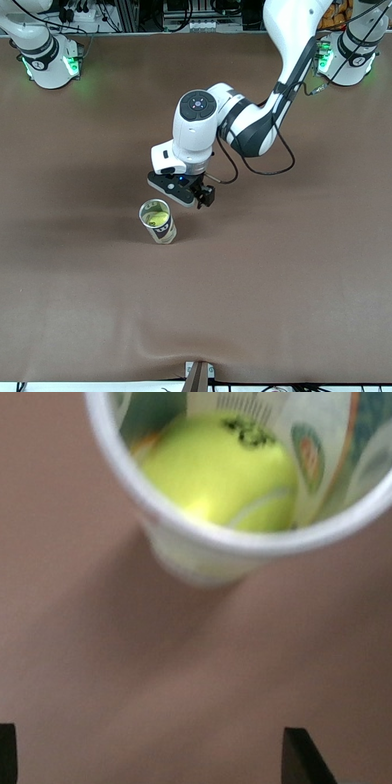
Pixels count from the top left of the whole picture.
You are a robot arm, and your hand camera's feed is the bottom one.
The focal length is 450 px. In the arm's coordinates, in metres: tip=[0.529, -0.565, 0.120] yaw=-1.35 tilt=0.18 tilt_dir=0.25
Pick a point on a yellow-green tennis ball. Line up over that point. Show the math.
Yellow-green tennis ball: at (220, 473)
Going straight down, the gripper lands at: (163, 695)
Gap right in the picture ≈ 0.028 m
Gap up in the picture ≈ 0.105 m
Picture right, in the arm's axes = (cos(yaw), sin(yaw)) = (cos(-1.35), sin(-1.35)) = (0.219, -0.976)
Picture up, in the arm's axes = (-sin(yaw), cos(yaw)) = (0.976, 0.219)
Move = gap right × picture right + gap up × picture up = 0.028 × (0.219, -0.976) + 0.105 × (0.976, 0.219) = (0.109, -0.004) m
Target = tip + move = (0.529, -0.565) + (0.109, -0.004) = (0.638, -0.569) m
Distance to move = √(0.109² + (-0.004)²) = 0.109 m
Already lined up (within 0.02 m)? 0.109 ≥ 0.02, so no
